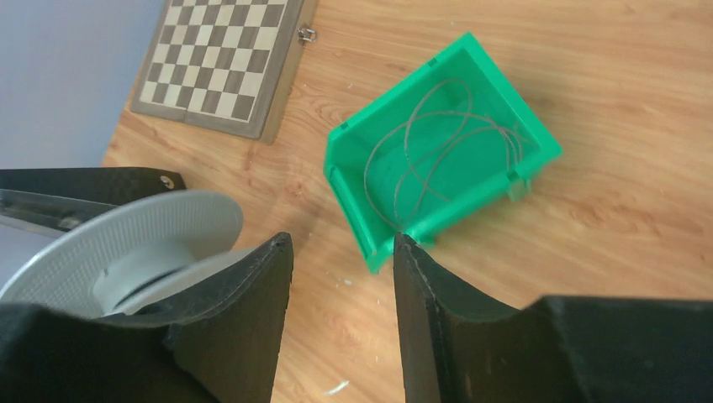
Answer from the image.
How far from the tips of my gripper is the green plastic bin near x=473, y=174? Answer in inches. Leave out the unit. 8.8
